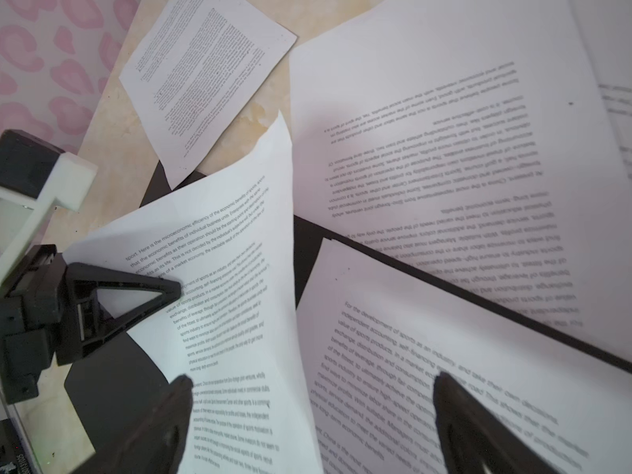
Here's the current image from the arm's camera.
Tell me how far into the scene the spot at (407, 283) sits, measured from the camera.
18 cm
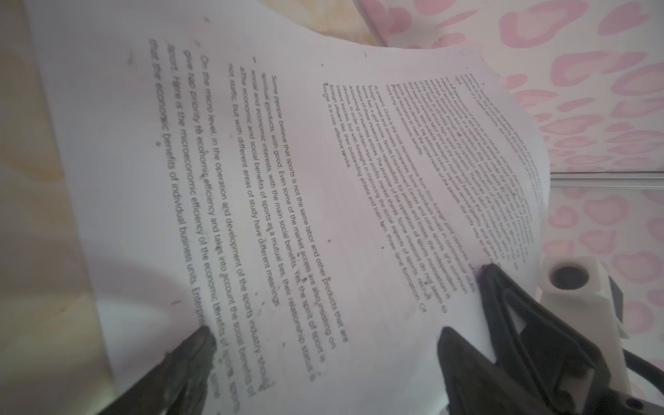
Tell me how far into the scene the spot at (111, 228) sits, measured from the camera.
8 cm
